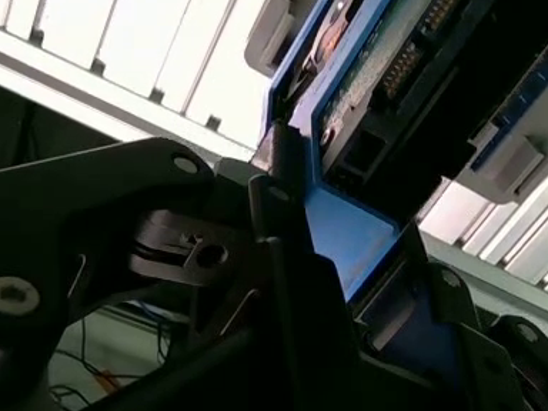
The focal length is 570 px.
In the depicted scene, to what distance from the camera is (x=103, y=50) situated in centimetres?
35.7

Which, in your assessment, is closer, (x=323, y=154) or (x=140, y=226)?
(x=140, y=226)

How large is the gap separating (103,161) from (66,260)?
0.076ft

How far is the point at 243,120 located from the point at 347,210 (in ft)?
0.82

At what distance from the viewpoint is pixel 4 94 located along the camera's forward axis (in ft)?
4.00

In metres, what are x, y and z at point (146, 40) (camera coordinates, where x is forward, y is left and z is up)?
(0.352, 0.078, 0.101)

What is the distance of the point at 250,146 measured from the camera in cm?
38.2

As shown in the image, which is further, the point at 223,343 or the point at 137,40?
the point at 137,40

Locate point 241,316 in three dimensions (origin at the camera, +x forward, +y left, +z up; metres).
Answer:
(0.096, 0.005, -0.019)

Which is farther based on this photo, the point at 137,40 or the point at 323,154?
the point at 137,40

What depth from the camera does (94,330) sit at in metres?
1.36

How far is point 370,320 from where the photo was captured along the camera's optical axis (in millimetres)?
135

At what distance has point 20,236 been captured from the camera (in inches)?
3.19

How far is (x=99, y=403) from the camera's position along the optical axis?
0.07 meters

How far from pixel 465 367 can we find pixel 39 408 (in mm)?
66

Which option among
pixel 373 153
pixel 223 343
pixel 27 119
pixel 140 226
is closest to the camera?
pixel 223 343

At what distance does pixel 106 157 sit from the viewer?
0.345 ft

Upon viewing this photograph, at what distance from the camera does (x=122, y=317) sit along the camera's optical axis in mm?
1326

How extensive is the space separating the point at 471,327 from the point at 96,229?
75mm

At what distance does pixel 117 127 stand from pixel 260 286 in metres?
0.31

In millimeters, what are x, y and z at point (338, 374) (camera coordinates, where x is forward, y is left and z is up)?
(77, -9, -23)

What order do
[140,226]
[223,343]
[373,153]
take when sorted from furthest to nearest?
[373,153], [140,226], [223,343]

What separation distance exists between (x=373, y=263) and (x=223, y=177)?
0.04 meters
